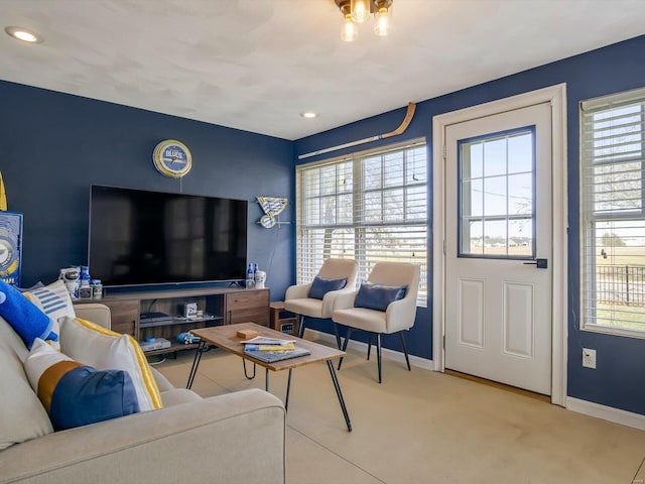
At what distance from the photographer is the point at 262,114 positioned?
4082 mm

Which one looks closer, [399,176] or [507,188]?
[507,188]

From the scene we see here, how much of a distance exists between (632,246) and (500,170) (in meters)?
1.03

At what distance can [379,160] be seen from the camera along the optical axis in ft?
13.7

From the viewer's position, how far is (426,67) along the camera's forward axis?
117 inches

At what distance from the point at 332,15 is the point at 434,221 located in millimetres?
1907

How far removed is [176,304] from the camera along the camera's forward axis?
4.09m

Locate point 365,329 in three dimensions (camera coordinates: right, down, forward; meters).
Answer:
(0.35, 0.71, 3.32)

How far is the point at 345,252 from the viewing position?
4539 millimetres

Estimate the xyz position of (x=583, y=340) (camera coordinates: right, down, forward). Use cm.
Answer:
(172, 65, 269)

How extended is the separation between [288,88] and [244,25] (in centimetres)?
100

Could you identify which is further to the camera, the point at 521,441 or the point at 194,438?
the point at 521,441

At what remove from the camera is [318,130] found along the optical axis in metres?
4.69

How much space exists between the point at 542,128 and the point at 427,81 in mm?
926

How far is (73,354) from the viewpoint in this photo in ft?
4.57

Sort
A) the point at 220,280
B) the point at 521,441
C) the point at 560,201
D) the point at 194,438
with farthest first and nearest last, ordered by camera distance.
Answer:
the point at 220,280 > the point at 560,201 > the point at 521,441 > the point at 194,438

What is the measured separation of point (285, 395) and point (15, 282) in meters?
2.19

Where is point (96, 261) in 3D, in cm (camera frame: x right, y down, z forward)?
(-194, 17, 350)

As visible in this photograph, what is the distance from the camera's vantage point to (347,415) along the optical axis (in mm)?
2346

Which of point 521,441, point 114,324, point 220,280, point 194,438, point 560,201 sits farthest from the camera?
point 220,280

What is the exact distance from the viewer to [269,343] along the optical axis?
2.42 meters

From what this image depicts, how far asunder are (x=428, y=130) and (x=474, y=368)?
6.78 ft

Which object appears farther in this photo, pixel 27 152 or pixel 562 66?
pixel 27 152
